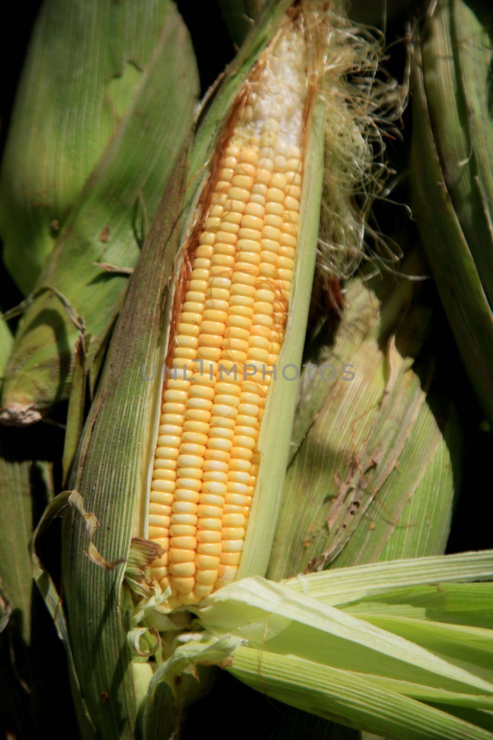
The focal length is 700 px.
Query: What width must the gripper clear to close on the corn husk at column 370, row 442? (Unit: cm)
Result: 6.1
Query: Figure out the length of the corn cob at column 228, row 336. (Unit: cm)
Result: 18.9
